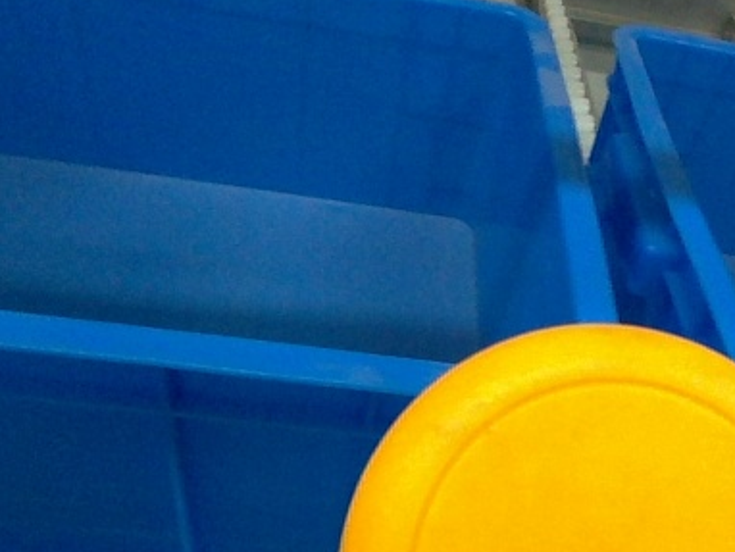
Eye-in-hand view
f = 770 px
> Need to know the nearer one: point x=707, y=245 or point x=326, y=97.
point x=707, y=245
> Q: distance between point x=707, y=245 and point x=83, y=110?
41.3 cm
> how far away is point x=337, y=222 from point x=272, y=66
11.1 cm
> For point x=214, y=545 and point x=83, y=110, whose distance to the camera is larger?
point x=83, y=110
